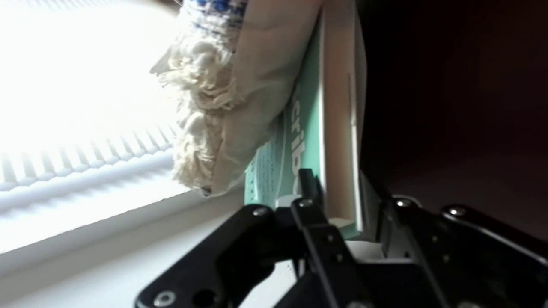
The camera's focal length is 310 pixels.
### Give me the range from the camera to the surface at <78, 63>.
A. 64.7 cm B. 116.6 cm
A. 64.7 cm

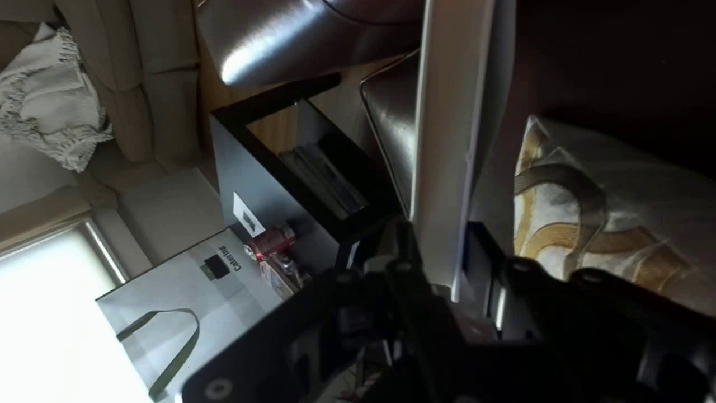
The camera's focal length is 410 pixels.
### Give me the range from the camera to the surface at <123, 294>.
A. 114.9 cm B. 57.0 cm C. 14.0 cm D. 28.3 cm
A. 114.9 cm

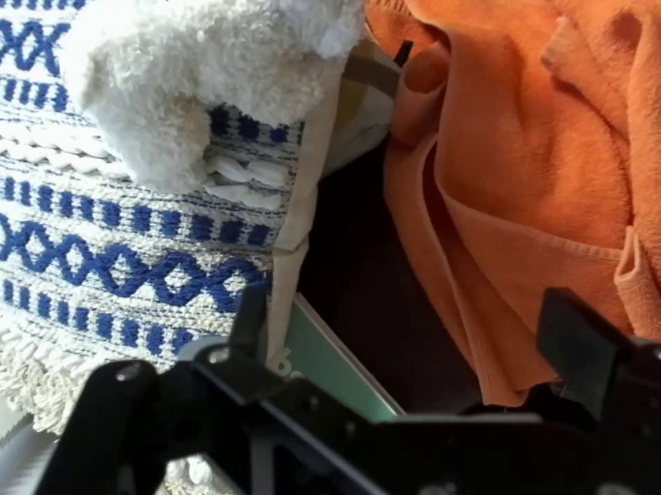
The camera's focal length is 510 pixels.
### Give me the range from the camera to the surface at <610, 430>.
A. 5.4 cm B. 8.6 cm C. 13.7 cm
B. 8.6 cm

